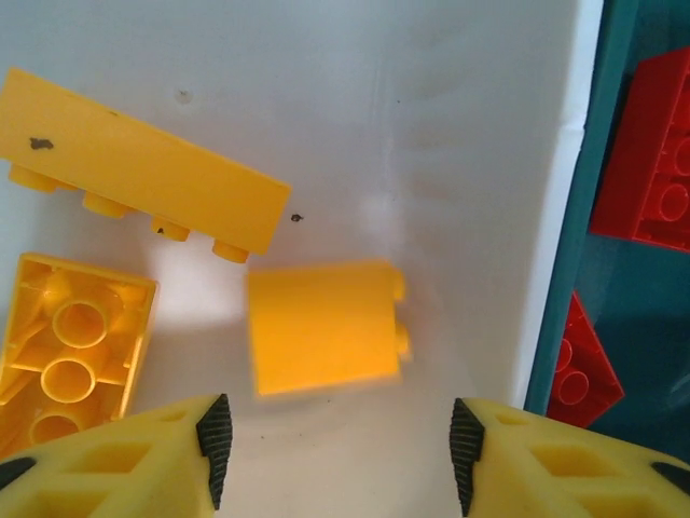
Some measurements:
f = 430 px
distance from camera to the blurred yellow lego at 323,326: 0.114 m
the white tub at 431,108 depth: 0.127 m
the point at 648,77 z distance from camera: 0.147 m
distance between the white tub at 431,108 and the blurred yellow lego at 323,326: 0.072 m
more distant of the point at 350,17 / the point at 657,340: the point at 657,340
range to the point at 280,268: 0.140 m
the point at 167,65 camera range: 0.121 m
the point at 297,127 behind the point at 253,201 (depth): 0.029 m
